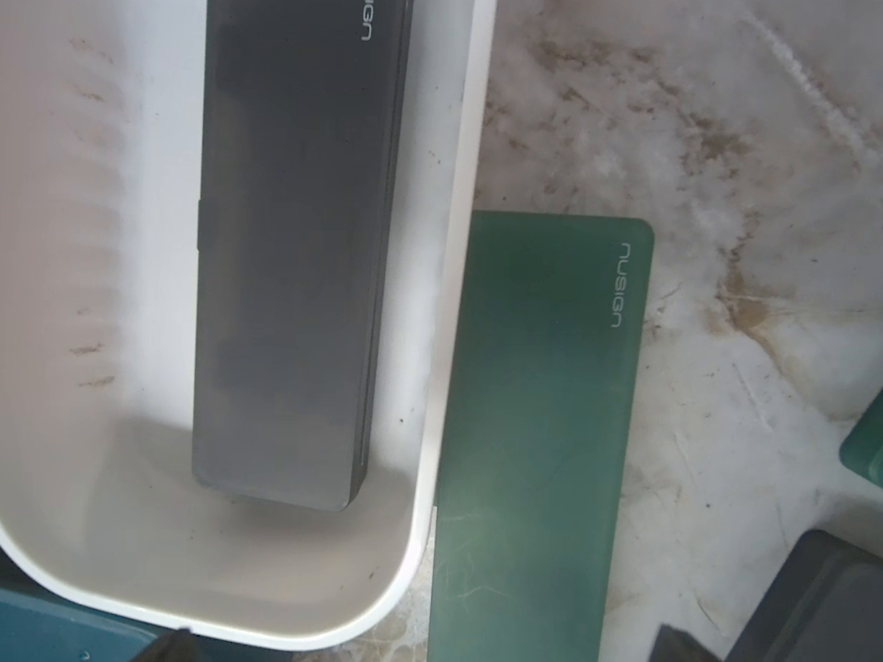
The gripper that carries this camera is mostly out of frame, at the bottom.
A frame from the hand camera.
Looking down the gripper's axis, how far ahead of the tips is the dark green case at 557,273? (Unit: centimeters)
11 cm

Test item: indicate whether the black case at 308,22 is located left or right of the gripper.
left

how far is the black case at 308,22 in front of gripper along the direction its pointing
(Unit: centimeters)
14 cm

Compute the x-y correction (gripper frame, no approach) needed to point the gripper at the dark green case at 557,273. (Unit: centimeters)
right: 4 cm, up: 4 cm

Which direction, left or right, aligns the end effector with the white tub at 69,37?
left

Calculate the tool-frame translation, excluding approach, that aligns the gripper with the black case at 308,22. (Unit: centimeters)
left: 4 cm, up: 12 cm

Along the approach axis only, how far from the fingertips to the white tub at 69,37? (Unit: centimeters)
15 cm

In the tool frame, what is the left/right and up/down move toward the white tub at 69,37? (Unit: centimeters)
left: 13 cm, up: 11 cm

